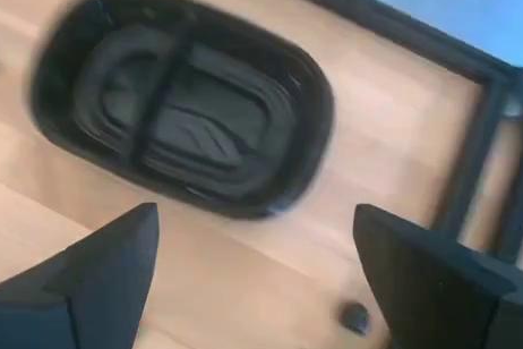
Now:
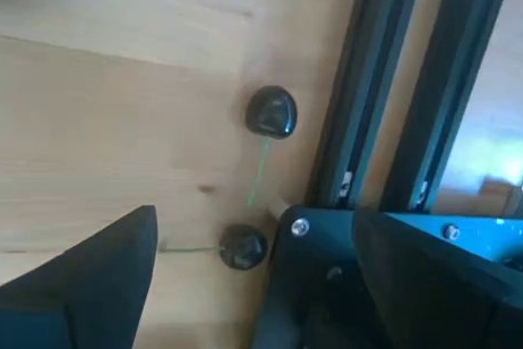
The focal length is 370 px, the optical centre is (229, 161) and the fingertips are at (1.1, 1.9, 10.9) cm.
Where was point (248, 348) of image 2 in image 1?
out of view
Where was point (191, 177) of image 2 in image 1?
[297, 341]
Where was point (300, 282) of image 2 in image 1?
out of view
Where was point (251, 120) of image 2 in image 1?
[343, 318]
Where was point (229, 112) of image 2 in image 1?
[330, 311]
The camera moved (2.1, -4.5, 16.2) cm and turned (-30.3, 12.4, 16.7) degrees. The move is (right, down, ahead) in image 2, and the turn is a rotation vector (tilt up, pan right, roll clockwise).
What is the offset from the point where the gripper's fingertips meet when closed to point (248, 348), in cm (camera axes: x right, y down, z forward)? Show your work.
Same point in image 1: out of view, so can't triangulate
Estimated depth: about 21.6 cm
Right of the camera = (x - centre x) * depth / focal length = (248 - 229) * 21.6 / 370 = 1.1 cm
Down from the camera = (y - centre y) * depth / focal length = (348 - 161) * 21.6 / 370 = 10.9 cm
From the fingertips = (right, down, depth) - fingertips = (1.1, 10.9, 21.6) - (1.1, 1.9, 10.9) = (0.0, 9.0, 10.7) cm
If I closed now, would that point be between the fingertips? no
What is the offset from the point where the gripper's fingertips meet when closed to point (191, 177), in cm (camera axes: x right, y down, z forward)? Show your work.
Same point in image 1: (297, 341)
Lens distortion: small
Corrected for the turn = (297, 341) rotated by (30.3, -12.4, -16.7) degrees = (229, 121)
Parallax in y = 121 - 177 = -56 px
Pixels from centre = 121 - 161 = -40 px
Depth = (focal length * move down - pixels from centre * move ahead) / parallax = (370 * (-4.5) - (-40) * 16.2) / (-56) = (-1665 - (-648)) / (-56) = -1017 / (-56) = 18.2 cm
Right of the camera = (x - centre x) * depth / focal length = (191 - 229) * 18.2 / 370 = -1.9 cm
Down from the camera = (y - centre y) * depth / focal length = (177 - 161) * 18.2 / 370 = 0.8 cm
From the fingertips = (right, down, depth) - fingertips = (-1.9, 0.8, 18.2) - (1.1, 1.9, 10.9) = (-3.0, -1.1, 7.3) cm
If I closed now, would that point be between the fingertips? no
